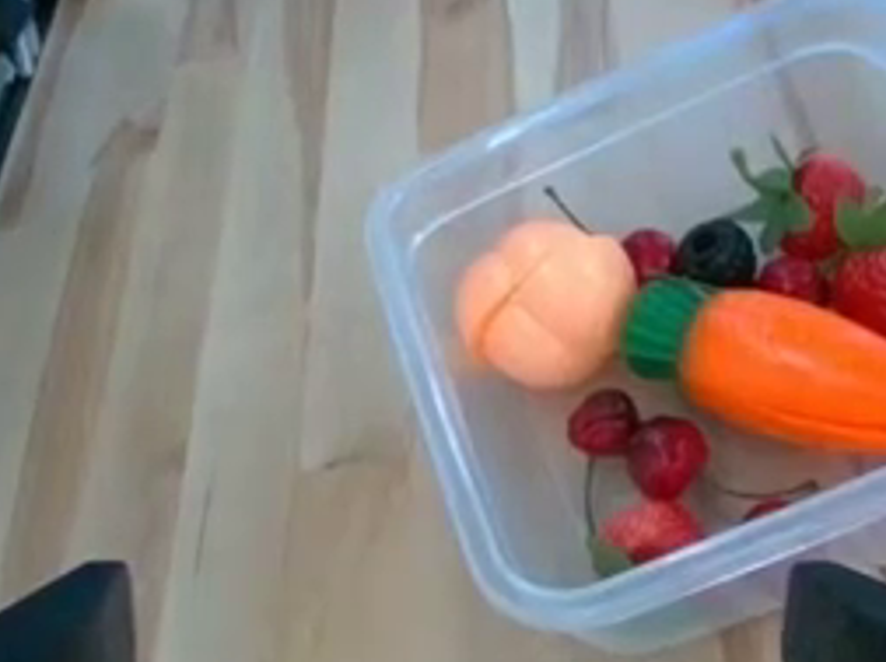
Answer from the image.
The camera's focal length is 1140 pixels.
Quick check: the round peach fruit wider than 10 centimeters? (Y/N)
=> N
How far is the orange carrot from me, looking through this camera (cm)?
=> 29.8 centimeters
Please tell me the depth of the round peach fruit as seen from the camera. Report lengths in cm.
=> 33.7 centimeters
